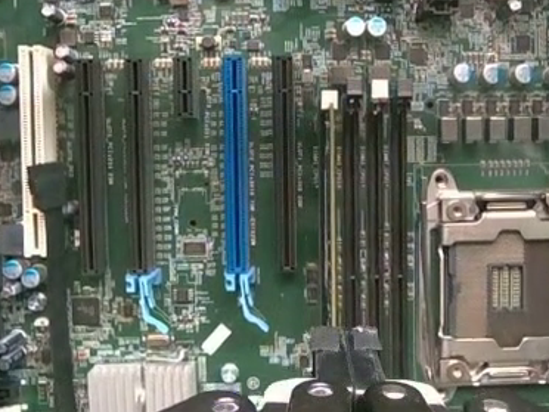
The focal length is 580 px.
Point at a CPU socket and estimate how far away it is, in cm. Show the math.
Location: (505, 257)
Edges: (503, 193), (506, 383)
Span in the image = sqrt((506 - 503)^2 + (383 - 193)^2) = 190 px
Actual span ≈ 8.4 cm
Depth = focal length * actual span / span in the image = 580 * 8.4 / 190 = 25.6 cm
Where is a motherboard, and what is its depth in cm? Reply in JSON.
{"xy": [301, 146], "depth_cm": 25.2}
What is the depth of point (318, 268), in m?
0.25
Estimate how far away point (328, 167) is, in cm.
25.0
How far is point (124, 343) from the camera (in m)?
0.25
